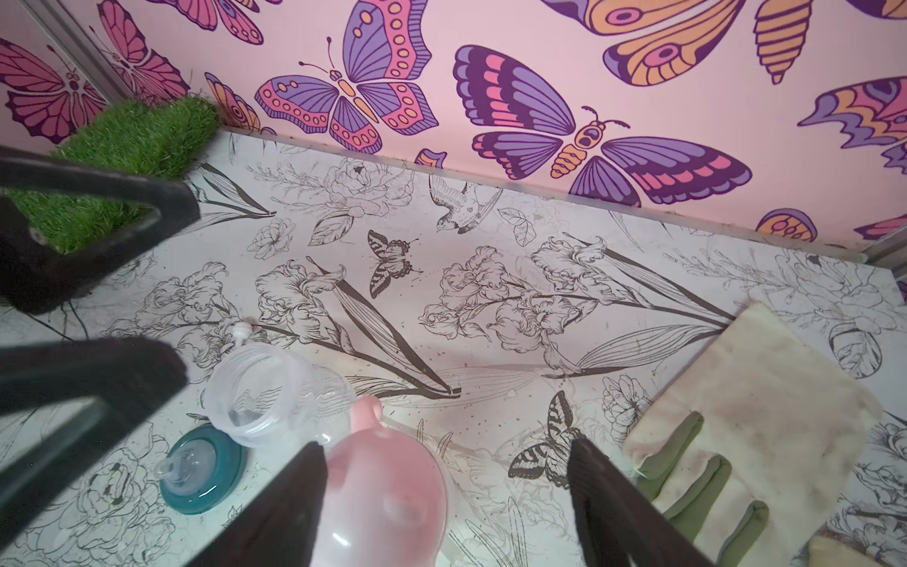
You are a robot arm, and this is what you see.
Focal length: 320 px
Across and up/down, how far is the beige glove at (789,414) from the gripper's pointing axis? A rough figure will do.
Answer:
Move 32 centimetres to the right and 15 centimetres down.
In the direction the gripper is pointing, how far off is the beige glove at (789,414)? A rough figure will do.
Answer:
Close to 15 centimetres.
